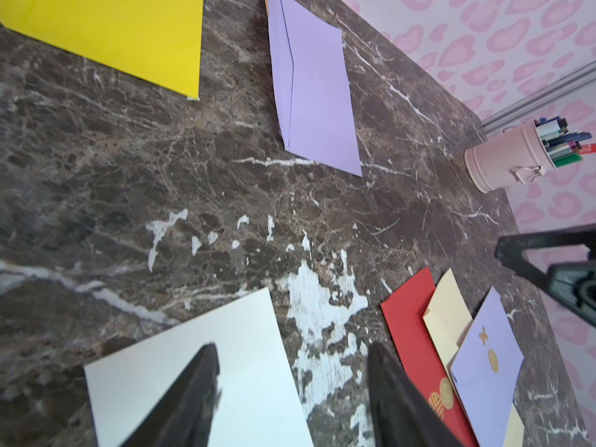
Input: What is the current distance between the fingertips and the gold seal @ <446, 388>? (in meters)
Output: Looks like 0.283 m.
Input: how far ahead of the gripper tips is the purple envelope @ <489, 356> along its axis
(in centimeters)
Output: Approx. 16.8 cm.
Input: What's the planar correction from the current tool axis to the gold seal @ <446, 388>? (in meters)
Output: The sideways and vertical offset from the gripper's axis to the gold seal @ <446, 388> is 0.162 m to the right and 0.205 m down.
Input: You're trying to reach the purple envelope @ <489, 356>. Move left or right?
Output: Right for the purple envelope @ <489, 356>.
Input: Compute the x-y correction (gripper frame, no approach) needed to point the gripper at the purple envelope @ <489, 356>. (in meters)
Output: The gripper should go 0.255 m to the right and 0.238 m down.
